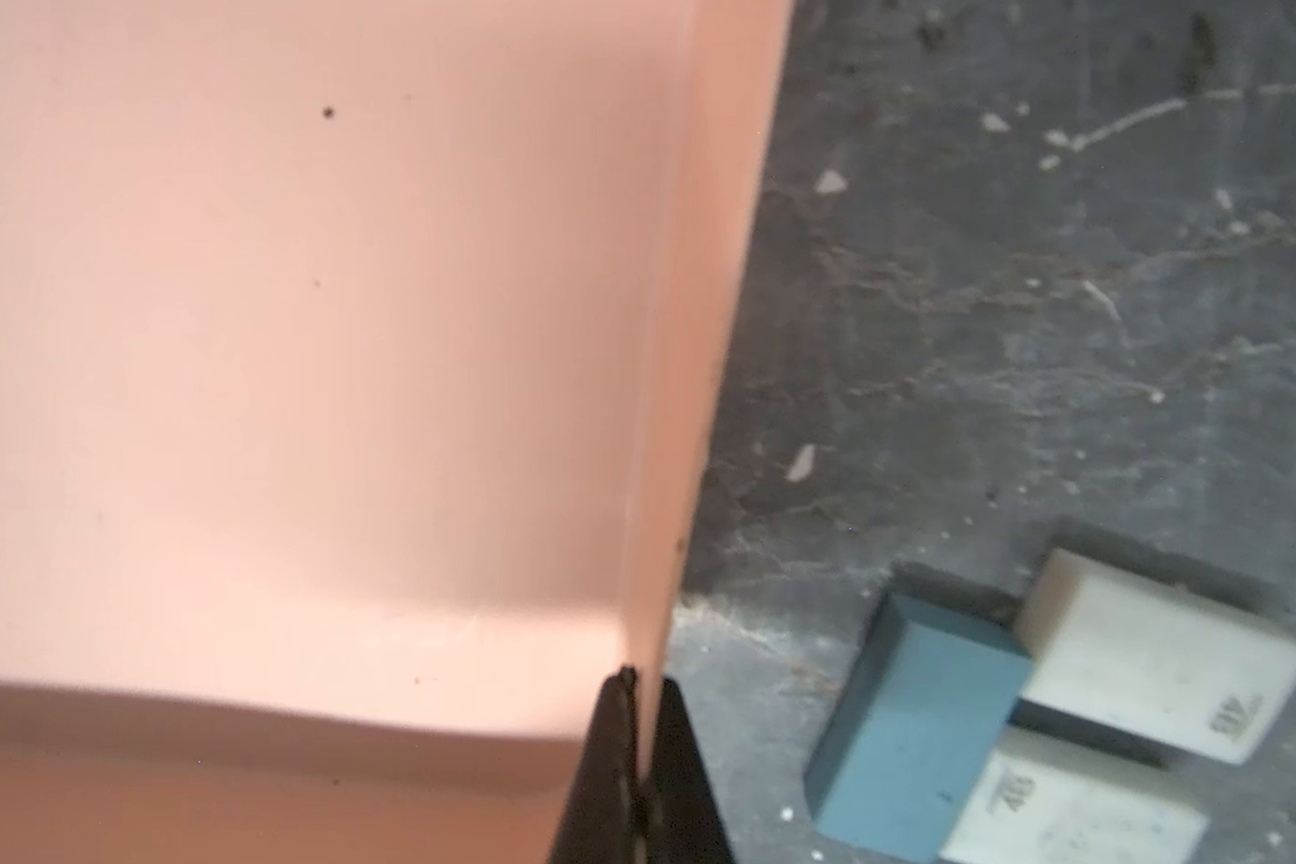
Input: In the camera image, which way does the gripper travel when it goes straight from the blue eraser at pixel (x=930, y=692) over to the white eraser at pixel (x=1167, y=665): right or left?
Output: right
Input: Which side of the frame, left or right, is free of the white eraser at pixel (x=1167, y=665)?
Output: left
